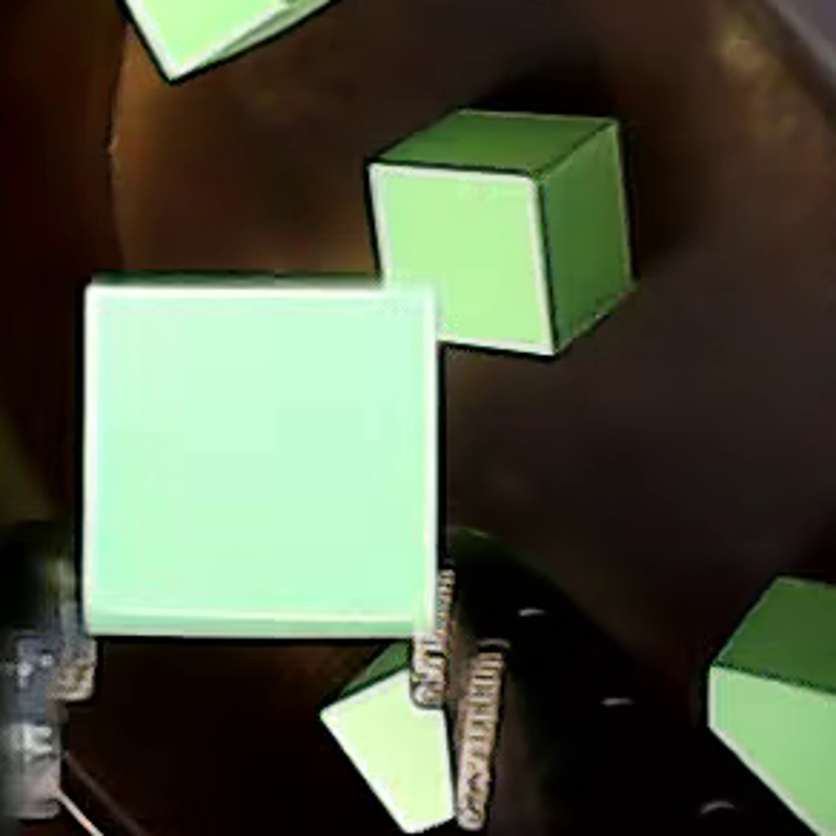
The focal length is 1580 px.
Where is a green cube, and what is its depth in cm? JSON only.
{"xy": [496, 204], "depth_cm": 17.4}
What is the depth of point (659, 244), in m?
0.19
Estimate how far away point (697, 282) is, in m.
0.19
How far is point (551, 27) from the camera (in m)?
0.19
